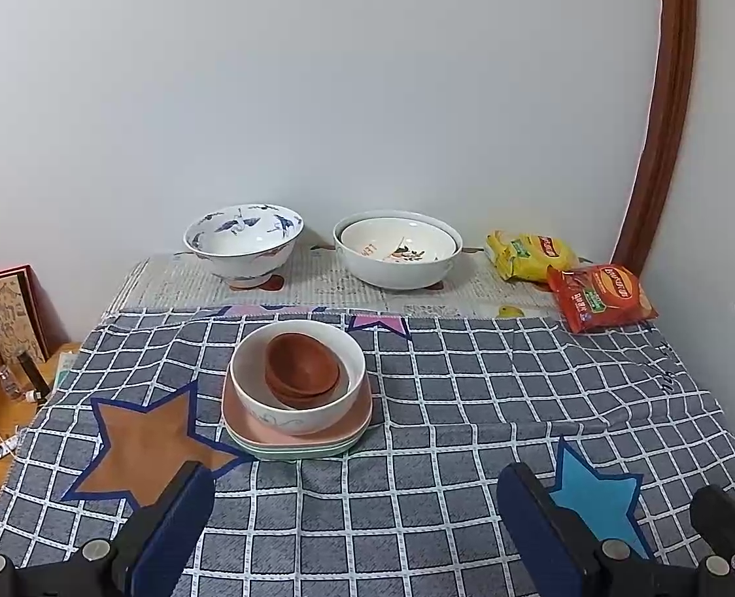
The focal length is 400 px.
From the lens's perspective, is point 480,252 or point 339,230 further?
point 480,252

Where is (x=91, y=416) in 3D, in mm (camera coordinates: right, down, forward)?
(-290, 114, 337)

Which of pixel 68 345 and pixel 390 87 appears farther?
pixel 68 345

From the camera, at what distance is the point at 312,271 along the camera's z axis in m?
0.637

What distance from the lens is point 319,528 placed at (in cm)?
28.8

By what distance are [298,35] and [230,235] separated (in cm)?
35.0

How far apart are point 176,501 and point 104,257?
75.1 centimetres

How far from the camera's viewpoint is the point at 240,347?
362 millimetres

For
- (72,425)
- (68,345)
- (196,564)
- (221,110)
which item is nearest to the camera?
(196,564)

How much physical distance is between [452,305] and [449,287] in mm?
59

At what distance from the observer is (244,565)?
0.829ft

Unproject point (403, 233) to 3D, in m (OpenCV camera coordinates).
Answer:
(0.062, -0.113, 0.684)

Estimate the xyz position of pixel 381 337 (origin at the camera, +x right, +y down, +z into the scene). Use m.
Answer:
(0.018, 0.048, 0.501)

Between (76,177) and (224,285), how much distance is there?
0.374m

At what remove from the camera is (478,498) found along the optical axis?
0.319 meters

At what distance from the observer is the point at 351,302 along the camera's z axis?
567 millimetres

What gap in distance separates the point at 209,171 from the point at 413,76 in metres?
0.368

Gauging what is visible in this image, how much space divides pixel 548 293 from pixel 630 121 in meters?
0.423

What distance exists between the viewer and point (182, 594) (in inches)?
8.80

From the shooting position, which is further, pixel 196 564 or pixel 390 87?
pixel 390 87

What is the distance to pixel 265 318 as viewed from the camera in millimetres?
498

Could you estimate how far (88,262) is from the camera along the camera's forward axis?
0.657m

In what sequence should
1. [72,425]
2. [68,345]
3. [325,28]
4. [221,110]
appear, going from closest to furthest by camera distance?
[72,425], [325,28], [221,110], [68,345]
